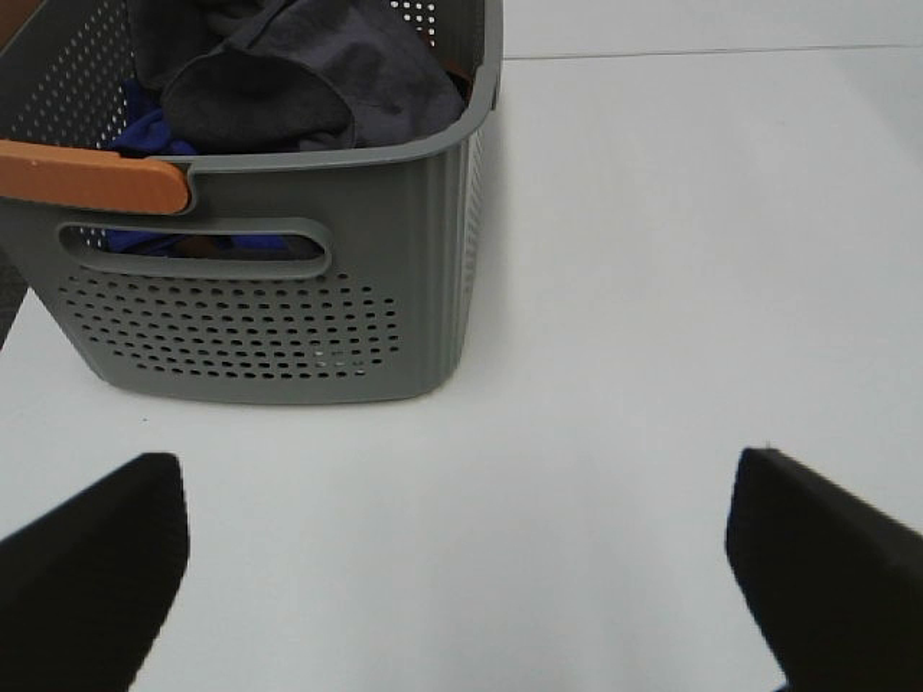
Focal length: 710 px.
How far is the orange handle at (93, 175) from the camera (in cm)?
30.1
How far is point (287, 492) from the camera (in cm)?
39.6
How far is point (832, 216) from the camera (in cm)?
55.2
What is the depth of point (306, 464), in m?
0.407
